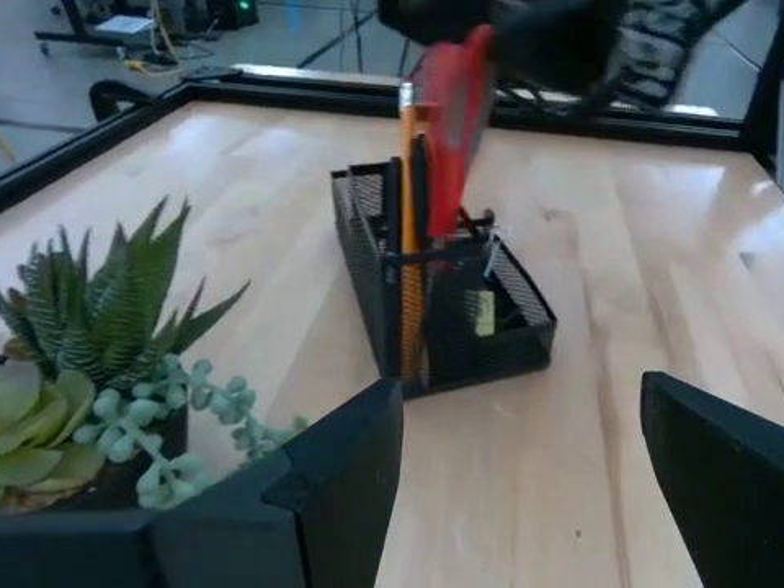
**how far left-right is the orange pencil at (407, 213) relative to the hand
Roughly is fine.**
left 4 centimeters

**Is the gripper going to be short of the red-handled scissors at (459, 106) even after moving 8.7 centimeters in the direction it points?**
yes

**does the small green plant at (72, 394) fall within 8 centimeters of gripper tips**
no

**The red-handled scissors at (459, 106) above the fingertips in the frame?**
yes

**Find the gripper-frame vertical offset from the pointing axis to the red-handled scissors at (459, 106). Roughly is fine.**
up 6 centimeters

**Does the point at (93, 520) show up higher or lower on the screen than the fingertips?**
lower

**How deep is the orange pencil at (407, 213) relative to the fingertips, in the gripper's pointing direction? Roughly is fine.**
about 18 centimeters

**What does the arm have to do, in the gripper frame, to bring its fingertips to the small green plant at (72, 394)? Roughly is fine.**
left 16 centimeters, down 5 centimeters and forward 8 centimeters

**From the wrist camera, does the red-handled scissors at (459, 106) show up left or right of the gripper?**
left

